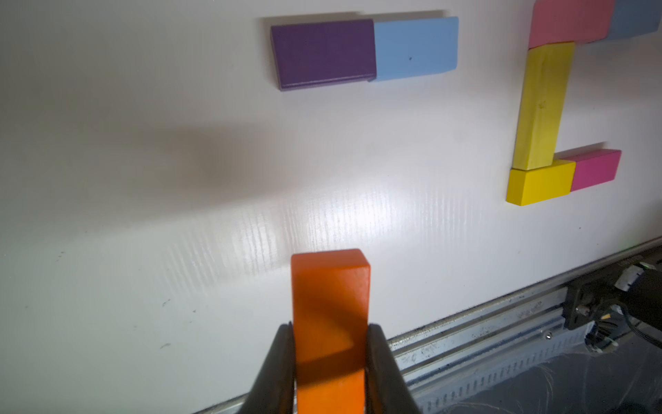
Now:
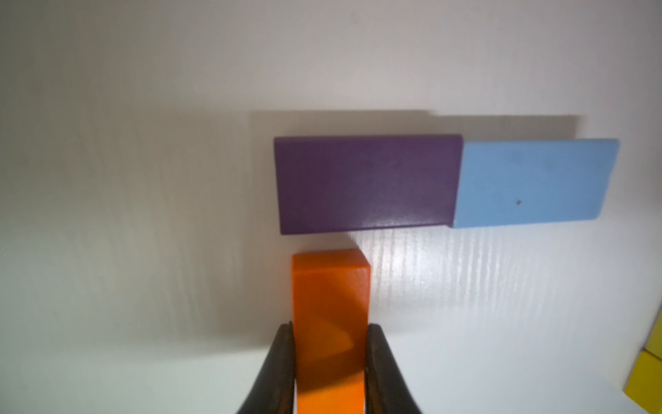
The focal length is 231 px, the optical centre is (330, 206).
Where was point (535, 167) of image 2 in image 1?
[415, 37]
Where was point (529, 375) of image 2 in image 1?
[446, 192]
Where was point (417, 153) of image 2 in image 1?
[350, 30]
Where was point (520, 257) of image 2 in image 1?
[425, 107]
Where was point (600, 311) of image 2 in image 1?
[479, 142]
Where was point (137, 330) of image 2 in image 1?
[197, 177]
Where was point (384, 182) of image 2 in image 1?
[335, 50]
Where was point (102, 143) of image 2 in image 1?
[166, 44]
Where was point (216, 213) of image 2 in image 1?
[239, 89]
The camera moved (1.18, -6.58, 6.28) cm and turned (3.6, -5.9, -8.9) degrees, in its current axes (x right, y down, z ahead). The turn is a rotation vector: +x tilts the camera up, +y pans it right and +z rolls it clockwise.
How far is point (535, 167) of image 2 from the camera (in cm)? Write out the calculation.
Match in image 1: (415, 37)
Lens distortion: small, but non-square pixels can throw off triangulation
Depth ≈ 7.7 cm
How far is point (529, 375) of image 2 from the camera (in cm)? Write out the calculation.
Match in image 1: (446, 192)
Lens distortion: small, but non-square pixels can throw off triangulation
Depth ≈ 12.2 cm
